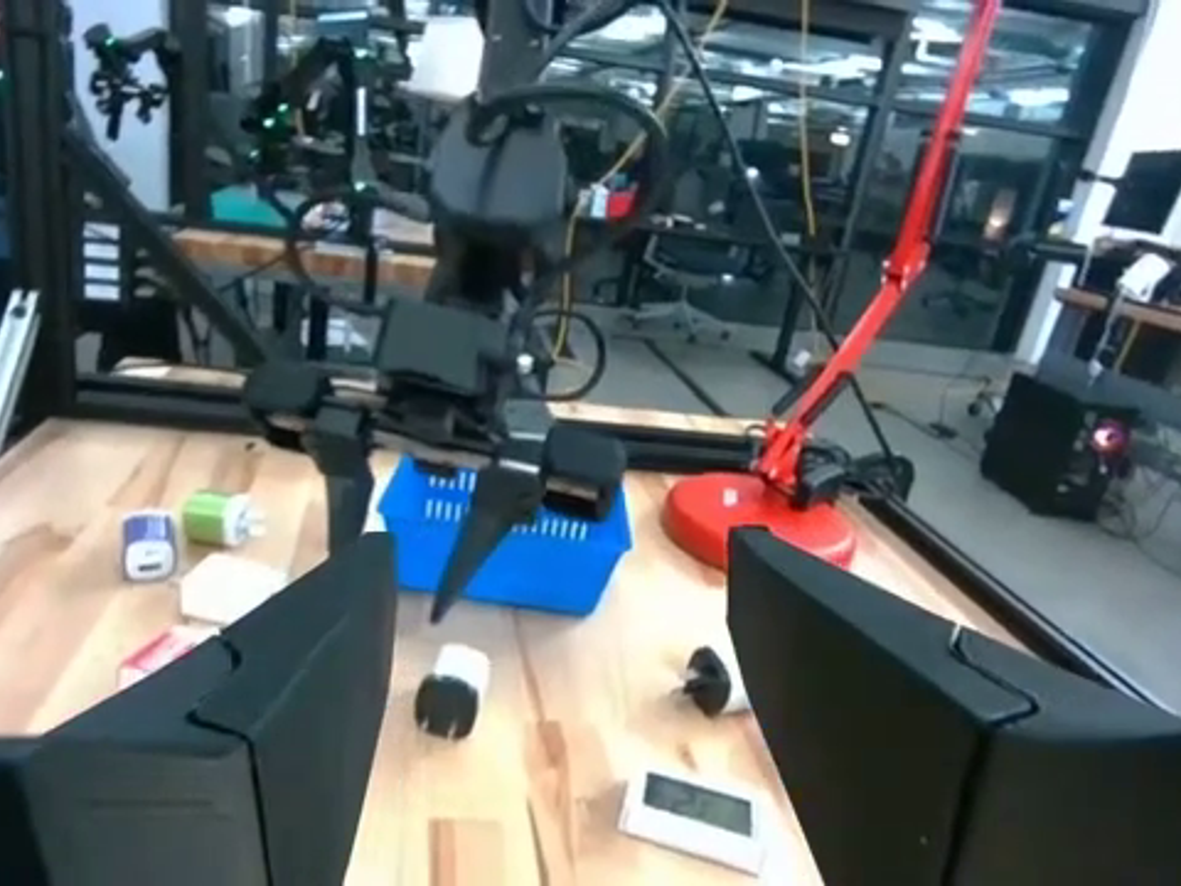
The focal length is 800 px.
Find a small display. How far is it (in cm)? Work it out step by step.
Location: (680, 798)
Edges: (645, 786), (750, 819)
Span in pixels = sqrt((750 - 645)^2 + (819 - 786)^2) = 110 px
Physical span: about 4.7 cm
Distance = focal length * physical span / span in pixels = 800 * 4.7 / 110 = 34.2 cm
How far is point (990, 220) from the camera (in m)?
4.816
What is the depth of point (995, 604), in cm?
57.0
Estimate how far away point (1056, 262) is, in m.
3.523
